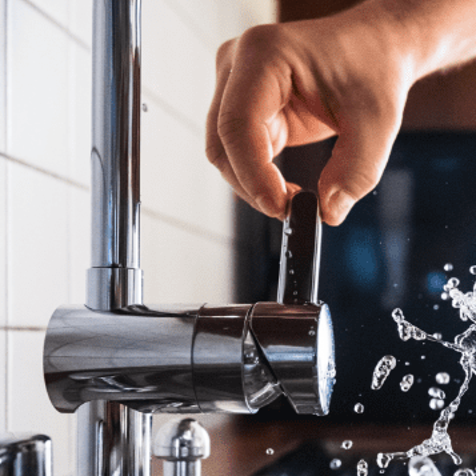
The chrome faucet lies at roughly 647 millimetres from the camera.
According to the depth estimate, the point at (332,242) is 974 millimetres from the camera.
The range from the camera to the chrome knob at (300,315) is 652 millimetres.
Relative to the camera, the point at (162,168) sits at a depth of 898 millimetres.
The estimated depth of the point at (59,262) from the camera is 808 millimetres.
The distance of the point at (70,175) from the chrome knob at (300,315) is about 229 millimetres.
